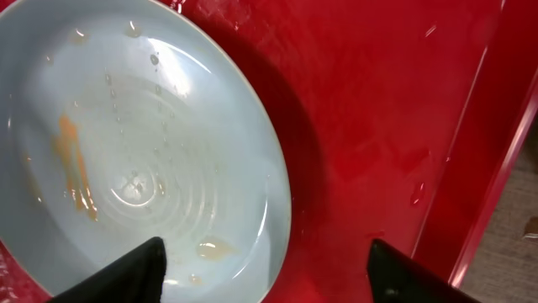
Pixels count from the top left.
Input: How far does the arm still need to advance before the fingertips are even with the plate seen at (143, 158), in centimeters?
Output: 5.3
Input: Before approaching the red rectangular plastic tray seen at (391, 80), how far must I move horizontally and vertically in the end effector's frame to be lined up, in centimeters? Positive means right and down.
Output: 5.1, -5.1
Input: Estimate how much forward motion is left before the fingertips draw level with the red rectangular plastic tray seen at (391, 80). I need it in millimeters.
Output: 42
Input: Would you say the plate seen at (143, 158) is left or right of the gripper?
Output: left
